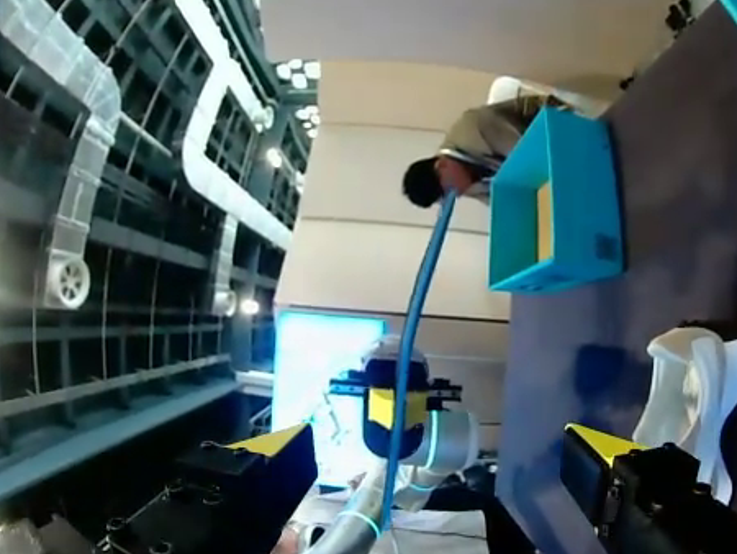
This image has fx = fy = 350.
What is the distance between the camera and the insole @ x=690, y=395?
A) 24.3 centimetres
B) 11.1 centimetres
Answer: A
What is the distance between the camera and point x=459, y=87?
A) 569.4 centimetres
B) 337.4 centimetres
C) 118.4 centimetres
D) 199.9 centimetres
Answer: D
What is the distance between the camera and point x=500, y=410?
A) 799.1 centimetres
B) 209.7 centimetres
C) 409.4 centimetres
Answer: B
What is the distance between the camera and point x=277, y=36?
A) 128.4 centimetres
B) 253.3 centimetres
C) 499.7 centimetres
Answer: A
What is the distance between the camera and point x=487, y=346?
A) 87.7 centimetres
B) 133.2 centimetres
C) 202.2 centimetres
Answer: C
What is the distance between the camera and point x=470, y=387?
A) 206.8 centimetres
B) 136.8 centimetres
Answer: A
